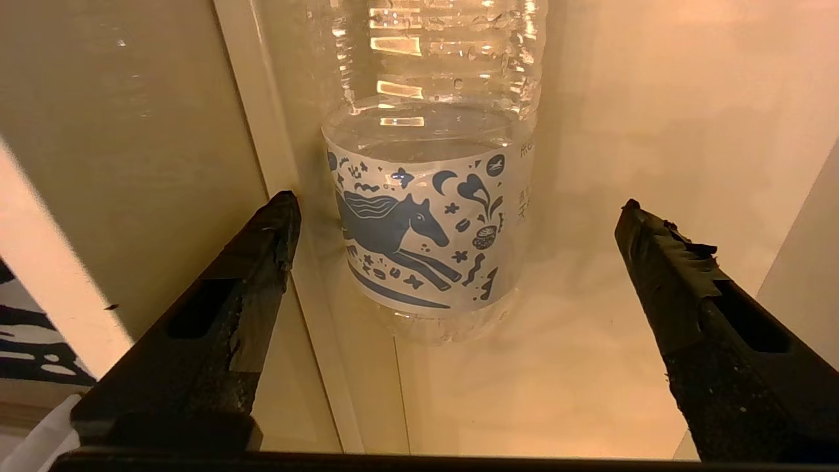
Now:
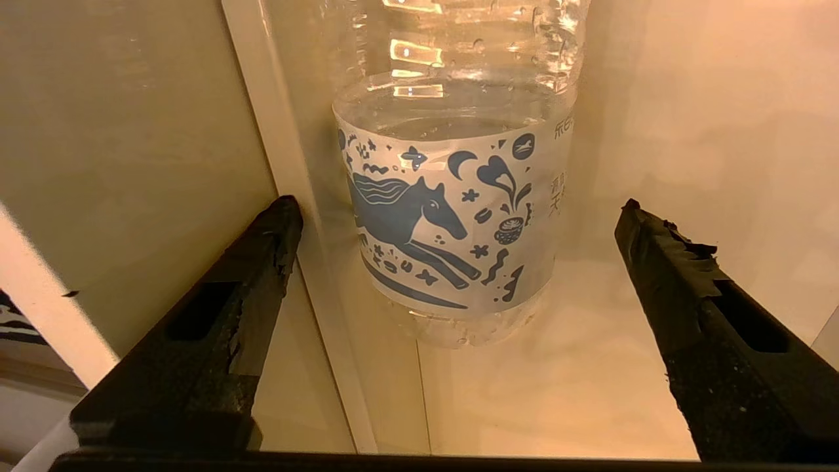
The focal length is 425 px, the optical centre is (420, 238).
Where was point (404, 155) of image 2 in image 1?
[393, 175]
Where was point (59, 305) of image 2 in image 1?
[97, 318]
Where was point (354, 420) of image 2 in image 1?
[341, 423]
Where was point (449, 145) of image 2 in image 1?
[434, 166]
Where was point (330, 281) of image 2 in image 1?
[321, 290]
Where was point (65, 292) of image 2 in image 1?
[107, 306]
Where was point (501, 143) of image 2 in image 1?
[477, 163]
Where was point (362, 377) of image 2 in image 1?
[350, 381]
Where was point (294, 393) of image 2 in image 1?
[290, 398]
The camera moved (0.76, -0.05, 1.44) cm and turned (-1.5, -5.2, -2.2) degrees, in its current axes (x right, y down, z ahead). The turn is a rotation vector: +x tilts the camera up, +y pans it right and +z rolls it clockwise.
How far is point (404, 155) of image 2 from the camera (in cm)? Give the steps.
Same point in image 1: (393, 175)
Lens distortion: small
Without the rotation = (393, 175) rotated by (1.5, 5.2, 2.2) degrees = (434, 163)
Parallax in x = 434 − 404 = 30 px
Pixels from centre = 434 − 420 = 14 px
Depth = (focal length × move right − pixels from centre × move ahead) ÷ parallax = (425 × 0.76 − 14 × 1.44) ÷ 30 = (323 − 20.16) ÷ 30 = 302.84 ÷ 30 = 10.1 cm
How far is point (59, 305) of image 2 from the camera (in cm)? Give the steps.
Same point in image 1: (97, 318)
Lens distortion: small
Without the rotation = (97, 318) rotated by (1.5, 5.2, 2.2) degrees = (153, 291)
Parallax in x = 153 − 59 = 94 px
Pixels from centre = 153 − 420 = -267 px
Depth = (focal length × move right − pixels from centre × move ahead) ÷ parallax = (425 × 0.76 − (-267) × 1.44) ÷ 94 = (323 − (-384.48)) ÷ 94 = 707.48 ÷ 94 = 7.5 cm
